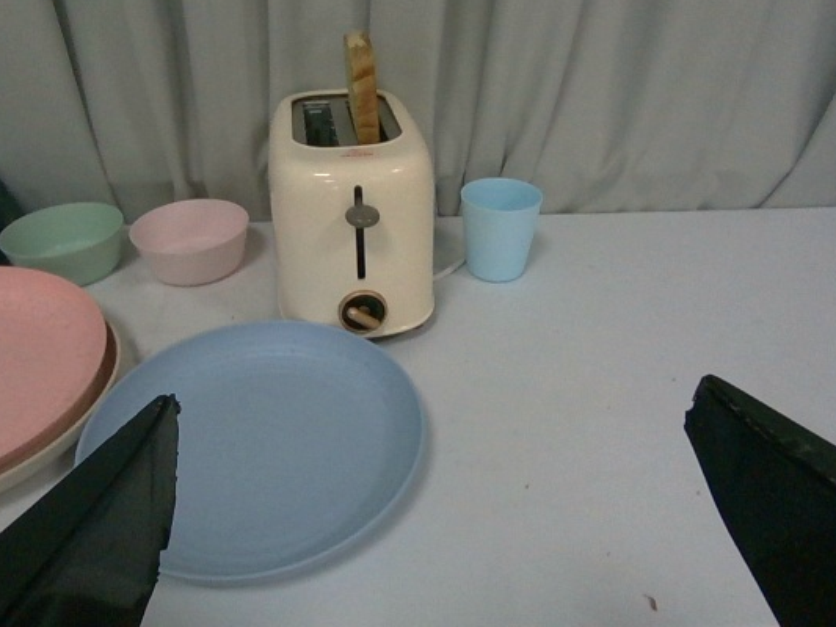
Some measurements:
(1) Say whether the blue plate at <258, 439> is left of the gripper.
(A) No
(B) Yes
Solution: (B) Yes
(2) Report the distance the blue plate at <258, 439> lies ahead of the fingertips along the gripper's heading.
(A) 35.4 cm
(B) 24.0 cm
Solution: (B) 24.0 cm
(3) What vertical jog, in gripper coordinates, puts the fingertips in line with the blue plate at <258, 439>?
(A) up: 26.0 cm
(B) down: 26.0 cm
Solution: (B) down: 26.0 cm
